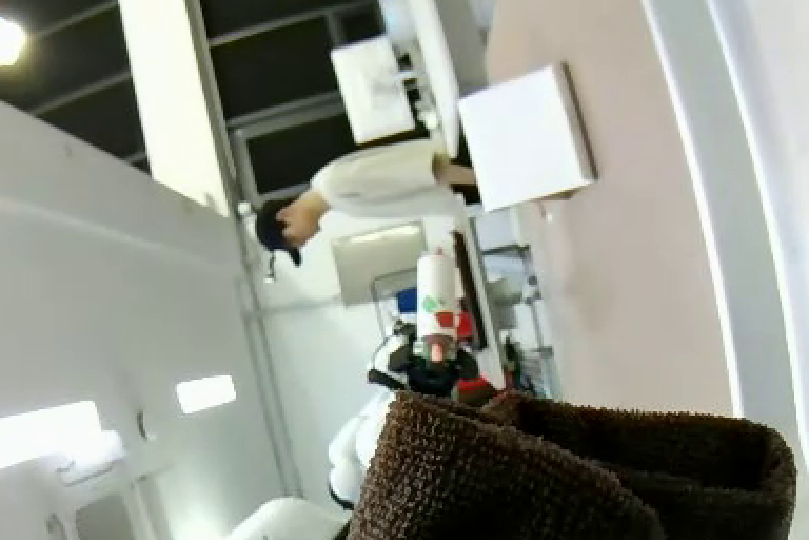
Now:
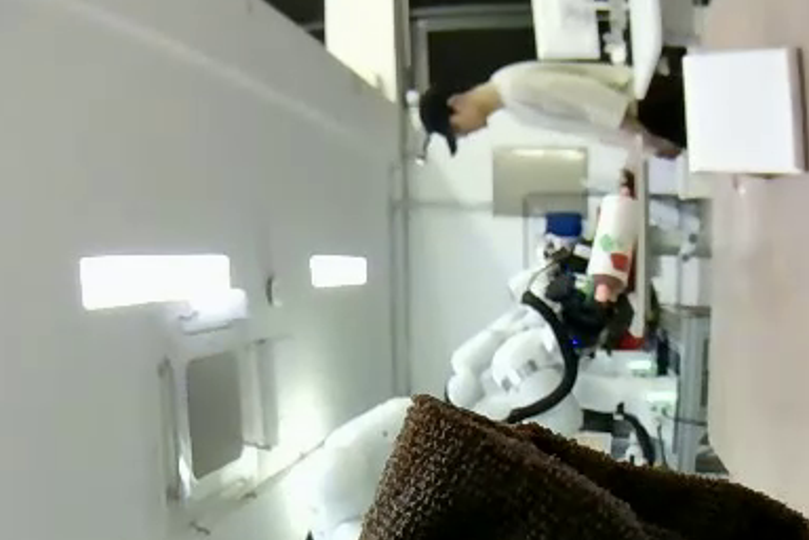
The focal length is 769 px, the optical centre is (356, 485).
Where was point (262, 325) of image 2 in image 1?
[141, 462]
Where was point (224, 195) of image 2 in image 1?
[78, 340]
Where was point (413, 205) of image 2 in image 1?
[266, 313]
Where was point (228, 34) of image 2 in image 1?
[53, 180]
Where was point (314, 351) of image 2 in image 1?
[198, 476]
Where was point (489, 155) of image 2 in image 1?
[329, 249]
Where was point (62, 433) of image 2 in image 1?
out of view
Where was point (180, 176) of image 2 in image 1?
[31, 330]
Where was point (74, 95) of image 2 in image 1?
out of view
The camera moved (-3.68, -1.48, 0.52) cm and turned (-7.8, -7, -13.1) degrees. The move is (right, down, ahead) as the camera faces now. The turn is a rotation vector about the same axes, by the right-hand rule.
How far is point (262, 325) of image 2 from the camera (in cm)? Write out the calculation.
In image 1: (141, 462)
Lens distortion: small
Without the rotation = (141, 462) rotated by (7.8, 7, 13.1) degrees = (258, 321)
Parallax in x = 258 − 262 = -4 px, too small to triangulate
Depth ≈ 376.4 cm
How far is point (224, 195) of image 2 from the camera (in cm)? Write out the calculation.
In image 1: (78, 340)
Lens distortion: too large to triangulate
Depth ≈ 337.8 cm
